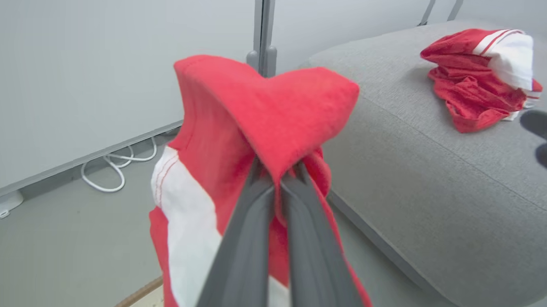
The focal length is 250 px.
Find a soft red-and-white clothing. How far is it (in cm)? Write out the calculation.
Pixel: (486, 86)
Opposite edges: (470, 29), (500, 120)
Span in the image = √((500 − 470)² + (120 − 29)²) = 96 px
Physical span ≈ 14.1 cm
Depth = focal length × physical span / span in the image = 250 × 14.1 / 96 = 36.7 cm
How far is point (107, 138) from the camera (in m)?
0.619
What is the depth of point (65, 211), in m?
0.570
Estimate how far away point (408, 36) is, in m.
0.652
